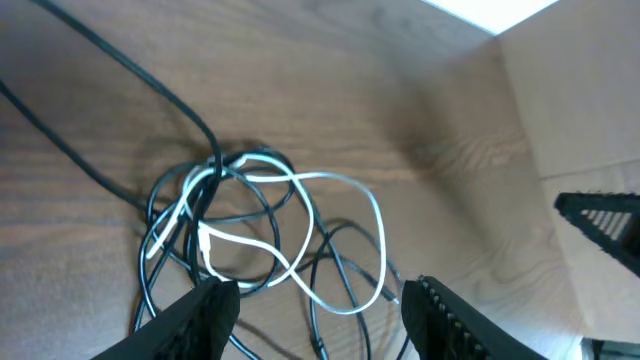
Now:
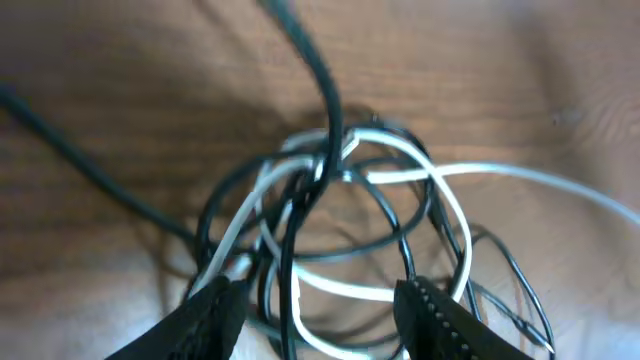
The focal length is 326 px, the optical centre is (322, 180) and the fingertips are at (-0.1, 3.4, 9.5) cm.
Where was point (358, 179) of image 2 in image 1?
[241, 179]
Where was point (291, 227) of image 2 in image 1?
[201, 203]
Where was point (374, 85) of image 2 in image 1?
[265, 128]
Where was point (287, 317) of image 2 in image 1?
[195, 252]
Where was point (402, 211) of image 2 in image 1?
[272, 198]
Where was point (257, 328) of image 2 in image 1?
[180, 263]
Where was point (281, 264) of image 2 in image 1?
[193, 223]
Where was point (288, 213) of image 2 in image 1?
[200, 196]
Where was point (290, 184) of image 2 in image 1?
[204, 181]
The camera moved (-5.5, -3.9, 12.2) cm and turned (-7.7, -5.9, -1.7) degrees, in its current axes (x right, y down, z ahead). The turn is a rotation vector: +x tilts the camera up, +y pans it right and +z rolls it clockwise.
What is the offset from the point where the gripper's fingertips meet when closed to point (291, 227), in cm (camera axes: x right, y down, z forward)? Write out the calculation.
Match in image 1: (201, 203)
Lens distortion: small
Corrected for the turn = (201, 203) rotated by (7.7, 5.9, 1.7) degrees = (238, 156)
Disparity in y = 156 - 227 = -71 px
Pixels from centre = 156 - 180 = -24 px
Depth = (focal length · move down - pixels from centre · move ahead) / disparity = (326 · (-3.9) - (-24) · 12.2) / (-71) = (-1271.4 - (-292.8)) / (-71) = -978.6 / (-71) = 13.8 cm
Right of the camera = (x - centre x) · depth / focal length = (291 - 322) · 13.8 / 326 = -1.3 cm
Down from the camera = (y - centre y) · depth / focal length = (227 - 180) · 13.8 / 326 = 2.0 cm
Offset = (right, down, depth) - fingertips = (-1.3, 2.0, 13.8) - (-0.1, 3.4, 9.5) = (-1.2, -1.4, 4.3) cm
Between the fingers? no
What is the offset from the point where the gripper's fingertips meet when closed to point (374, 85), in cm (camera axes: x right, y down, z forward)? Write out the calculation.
Match in image 1: (265, 128)
Lens distortion: small
Corrected for the turn = (265, 128) rotated by (7.7, 5.9, 1.7) degrees = (300, 82)
Disparity in x = 300 - 374 = -74 px
Pixels from centre = 300 - 322 = -22 px
Depth = (focal length · move right - pixels from centre · move ahead) / disparity = (326 · (-5.5) - (-22) · 12.2) / (-74) = (-1793 - (-268.4)) / (-74) = -1524.6 / (-74) = 20.6 cm
Right of the camera = (x - centre x) · depth / focal length = (374 - 322) · 20.6 / 326 = 3.3 cm
Down from the camera = (y - centre y) · depth / focal length = (85 - 180) · 20.6 / 326 = -6.0 cm
Offset = (right, down, depth) - fingertips = (3.3, -6.0, 20.6) - (-0.1, 3.4, 9.5) = (3.4, -9.4, 11.1) cm
Between the fingers? no
